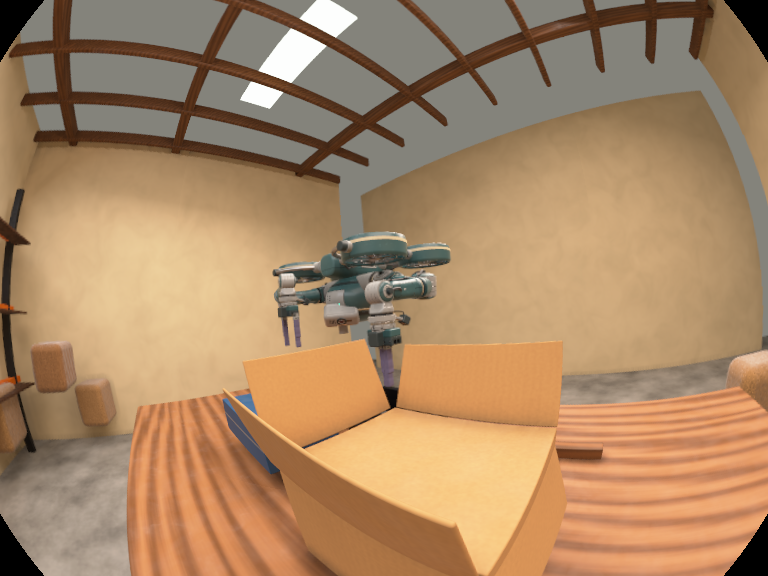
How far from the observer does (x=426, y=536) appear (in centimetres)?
7.3

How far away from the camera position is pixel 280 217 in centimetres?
345.3

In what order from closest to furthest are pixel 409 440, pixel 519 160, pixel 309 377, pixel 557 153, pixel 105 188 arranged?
pixel 409 440 → pixel 309 377 → pixel 105 188 → pixel 557 153 → pixel 519 160

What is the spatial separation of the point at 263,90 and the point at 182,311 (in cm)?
248.1

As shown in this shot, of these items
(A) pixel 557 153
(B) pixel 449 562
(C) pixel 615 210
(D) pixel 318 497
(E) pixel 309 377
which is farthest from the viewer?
(A) pixel 557 153

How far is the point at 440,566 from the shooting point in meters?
0.089

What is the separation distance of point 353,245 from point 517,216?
3096mm

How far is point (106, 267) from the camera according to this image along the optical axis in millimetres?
1717

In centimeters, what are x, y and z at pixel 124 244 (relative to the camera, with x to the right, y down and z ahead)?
(-277.9, -46.6, 188.9)

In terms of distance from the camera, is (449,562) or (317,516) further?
(317,516)

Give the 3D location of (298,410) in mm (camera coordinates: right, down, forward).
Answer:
(-115, 164, 322)

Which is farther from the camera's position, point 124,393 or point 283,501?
point 124,393

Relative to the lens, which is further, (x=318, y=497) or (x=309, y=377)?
(x=309, y=377)

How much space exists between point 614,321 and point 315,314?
3953mm

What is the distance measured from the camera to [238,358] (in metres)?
2.802

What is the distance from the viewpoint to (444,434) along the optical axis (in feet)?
0.986

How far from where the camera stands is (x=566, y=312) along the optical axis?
2.774 meters

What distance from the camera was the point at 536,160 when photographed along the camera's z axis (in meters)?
2.912

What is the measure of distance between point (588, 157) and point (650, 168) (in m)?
0.875

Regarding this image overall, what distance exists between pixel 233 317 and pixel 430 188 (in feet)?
11.287

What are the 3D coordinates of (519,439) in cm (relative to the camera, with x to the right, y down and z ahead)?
(15.6, 17.5, 24.8)

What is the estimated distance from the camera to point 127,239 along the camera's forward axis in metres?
1.917

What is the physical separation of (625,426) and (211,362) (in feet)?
11.052
